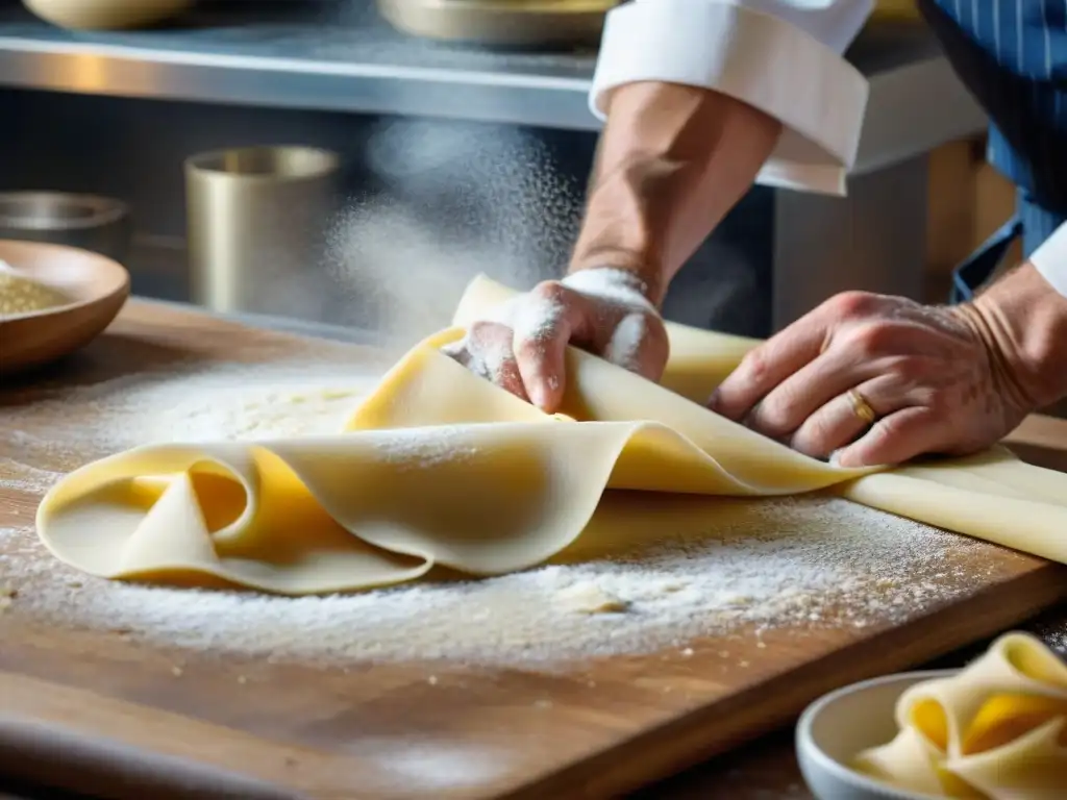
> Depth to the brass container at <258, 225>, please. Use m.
1.83
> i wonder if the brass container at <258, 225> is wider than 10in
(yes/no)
No
